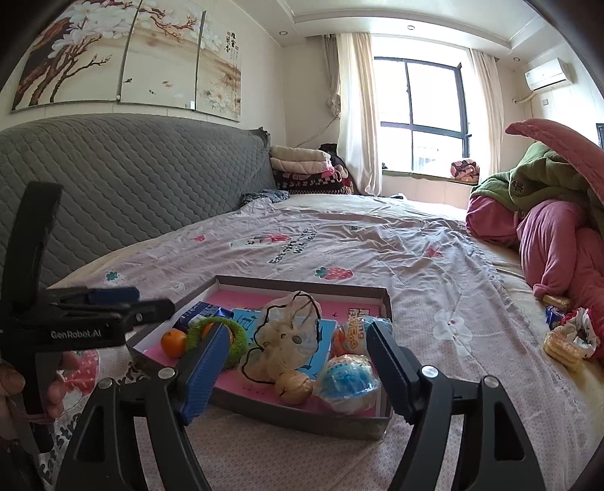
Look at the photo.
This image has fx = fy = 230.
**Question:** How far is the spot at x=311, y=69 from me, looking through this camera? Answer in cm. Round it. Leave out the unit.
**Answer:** 218

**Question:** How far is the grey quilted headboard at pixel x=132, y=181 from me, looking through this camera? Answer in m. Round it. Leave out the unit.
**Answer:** 0.69

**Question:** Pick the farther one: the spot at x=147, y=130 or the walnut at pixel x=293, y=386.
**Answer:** spot at x=147, y=130

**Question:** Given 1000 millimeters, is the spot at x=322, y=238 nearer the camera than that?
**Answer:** Yep.

